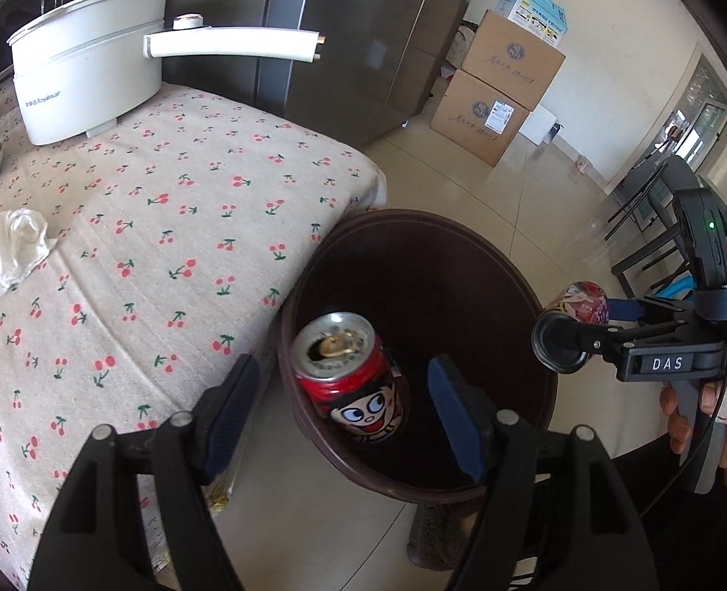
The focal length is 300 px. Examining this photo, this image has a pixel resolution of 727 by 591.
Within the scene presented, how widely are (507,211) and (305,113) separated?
76.2 centimetres

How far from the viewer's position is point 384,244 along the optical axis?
0.286m

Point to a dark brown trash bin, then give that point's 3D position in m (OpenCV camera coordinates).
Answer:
[514, 290], at (0.163, -0.004, 0.288)

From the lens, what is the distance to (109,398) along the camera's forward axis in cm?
9.8

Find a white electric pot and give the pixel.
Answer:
(83,74)

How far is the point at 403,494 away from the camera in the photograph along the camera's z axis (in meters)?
0.150

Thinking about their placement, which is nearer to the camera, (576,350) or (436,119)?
(576,350)

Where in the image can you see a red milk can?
(351, 381)

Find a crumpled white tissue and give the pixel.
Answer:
[18,252]

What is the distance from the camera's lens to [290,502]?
346mm

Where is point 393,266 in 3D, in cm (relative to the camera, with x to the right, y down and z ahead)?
(3.3, -3.2, 32.1)

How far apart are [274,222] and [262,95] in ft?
1.129

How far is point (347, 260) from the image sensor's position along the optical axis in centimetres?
26.4

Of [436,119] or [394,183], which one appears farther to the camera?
[436,119]

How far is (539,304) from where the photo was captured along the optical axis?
271 mm

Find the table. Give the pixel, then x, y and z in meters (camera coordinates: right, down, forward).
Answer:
(164, 223), at (-0.133, -0.048, 0.161)

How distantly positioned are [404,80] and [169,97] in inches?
25.82

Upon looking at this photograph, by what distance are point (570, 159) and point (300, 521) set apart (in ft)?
9.206

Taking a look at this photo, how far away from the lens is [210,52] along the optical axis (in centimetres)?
20.4

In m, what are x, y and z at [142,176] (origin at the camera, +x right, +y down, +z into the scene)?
(-0.181, -0.098, 0.178)

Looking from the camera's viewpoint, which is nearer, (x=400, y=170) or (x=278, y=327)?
(x=278, y=327)

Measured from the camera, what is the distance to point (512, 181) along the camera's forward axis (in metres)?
1.059
